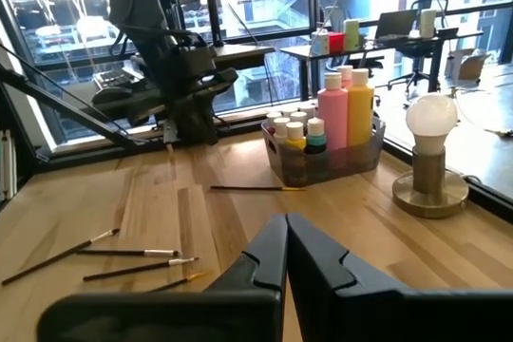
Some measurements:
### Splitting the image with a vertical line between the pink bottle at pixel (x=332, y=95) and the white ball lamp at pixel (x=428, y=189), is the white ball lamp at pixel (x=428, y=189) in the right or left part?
right

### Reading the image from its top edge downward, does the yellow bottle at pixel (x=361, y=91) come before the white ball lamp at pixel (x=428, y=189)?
yes

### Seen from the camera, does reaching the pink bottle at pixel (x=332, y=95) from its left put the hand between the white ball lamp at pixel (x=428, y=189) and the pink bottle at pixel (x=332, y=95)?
no

